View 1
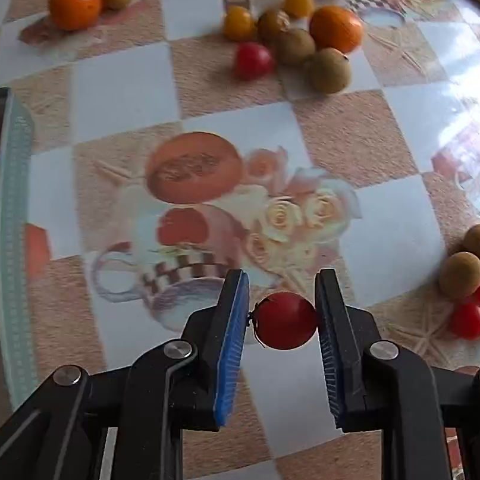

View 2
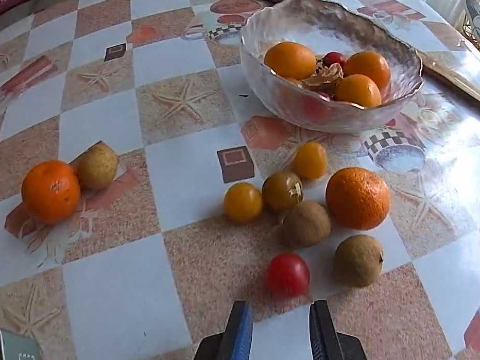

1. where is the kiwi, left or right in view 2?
right
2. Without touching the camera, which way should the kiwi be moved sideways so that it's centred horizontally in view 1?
left
